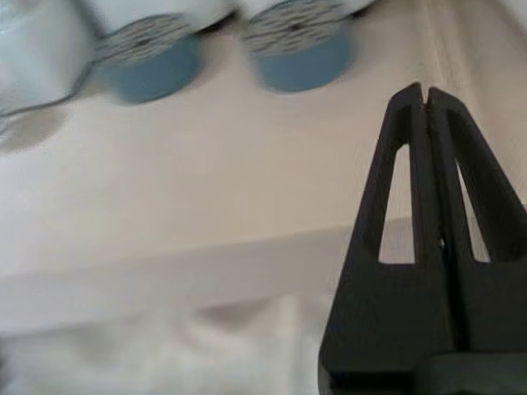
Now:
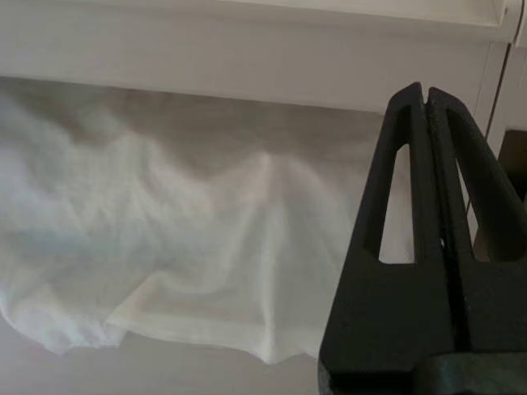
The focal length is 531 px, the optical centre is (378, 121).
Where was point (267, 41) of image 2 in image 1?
[236, 267]
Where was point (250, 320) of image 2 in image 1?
out of view
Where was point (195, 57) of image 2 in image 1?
[175, 291]
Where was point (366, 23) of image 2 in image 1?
[324, 235]
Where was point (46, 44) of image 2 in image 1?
[39, 311]
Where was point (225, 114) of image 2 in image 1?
hidden
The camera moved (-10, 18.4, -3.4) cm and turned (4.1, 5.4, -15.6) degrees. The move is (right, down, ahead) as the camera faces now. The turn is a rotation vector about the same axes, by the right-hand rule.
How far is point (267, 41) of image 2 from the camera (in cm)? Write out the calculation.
In image 1: (236, 267)
Lens distortion: small
Corrected for the turn = (236, 267) rotated by (-4.1, -5.4, 15.6) degrees = (136, 261)
Shift in y = 261 − 41 = 220 px
Pixels from centre = 261 − 121 = 140 px
Depth = (focal length × move down − pixels from centre × move ahead) / shift = (531 × 18.4 − 140 × (-3.4)) / 220 = (9770.4 − (-476)) / 220 = 10246.4 / 220 = 46.6 cm
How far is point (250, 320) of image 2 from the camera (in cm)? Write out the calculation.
In image 1: out of view, so can't triangulate
Depth by eye ≈ 73.9 cm
